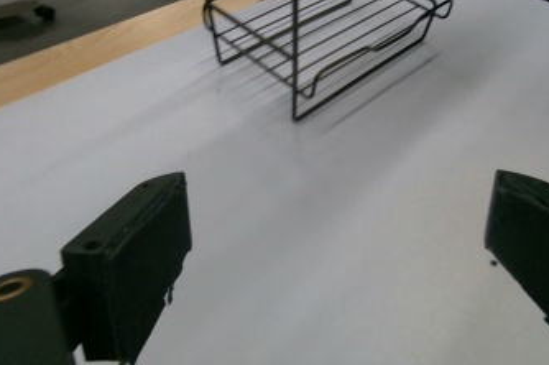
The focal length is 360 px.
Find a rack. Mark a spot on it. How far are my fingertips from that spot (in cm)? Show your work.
Where the fingertips would meet: pixel (330, 191), depth ≈ 11.4 cm
Rack: pixel (331, 32), depth ≈ 39.3 cm
Forward = object depth - fingertip depth = 39.3 - 11.4 = 27.9 cm
Right of the fingertips ≈ 2.5 cm
Down from the fingertips ≈ -15.8 cm
Straight-line distance = √(forward² + right² + down²) = √(27.9² + 2.5² + (-15.8)²) = 32.2 cm
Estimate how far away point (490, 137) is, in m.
0.30
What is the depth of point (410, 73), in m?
0.36
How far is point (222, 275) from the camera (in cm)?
22.2
